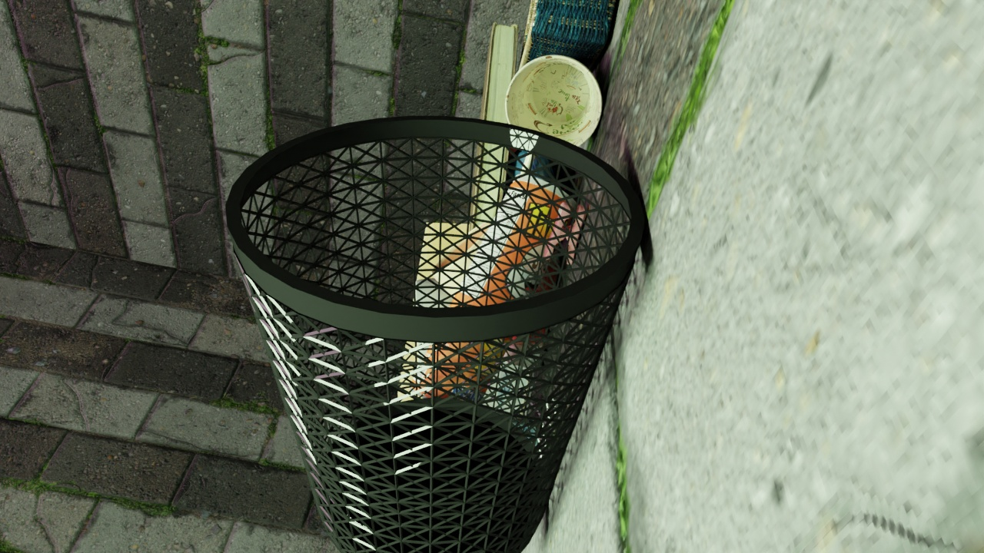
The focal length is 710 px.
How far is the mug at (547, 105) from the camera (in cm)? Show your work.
Endpoints: (508, 84), (601, 114)
Physical size ≈ 8.8 cm
Size in pixels = √((601 - 508)² + (114 - 84)²) = 98 px
Distance = focal length · physical size / size in pixels = 710 · 8.8 / 98 = 63.8 cm
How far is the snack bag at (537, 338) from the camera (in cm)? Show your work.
Endpoints: (548, 259), (519, 367)
Physical size ≈ 10.9 cm
Size in pixels = √((548 - 519)² + (367 - 259)²) = 112 px
Distance = focal length · physical size / size in pixels = 710 · 10.9 / 112 = 69.1 cm
